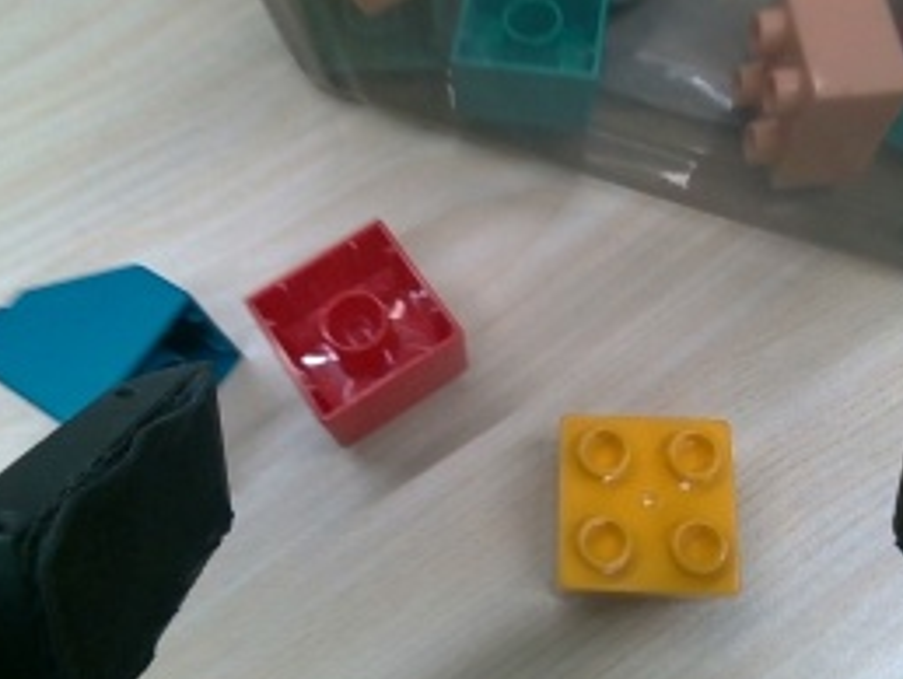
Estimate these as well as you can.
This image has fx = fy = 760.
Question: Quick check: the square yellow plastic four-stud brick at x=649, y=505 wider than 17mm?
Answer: yes

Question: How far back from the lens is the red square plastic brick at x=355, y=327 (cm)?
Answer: I'd say 15.6cm.

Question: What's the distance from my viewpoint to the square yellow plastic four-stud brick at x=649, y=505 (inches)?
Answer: Somewhere near 5.4in.

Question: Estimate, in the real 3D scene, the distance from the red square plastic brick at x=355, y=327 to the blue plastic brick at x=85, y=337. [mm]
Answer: Approximately 50mm.

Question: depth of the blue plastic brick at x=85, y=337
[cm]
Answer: It's 13.9cm away.

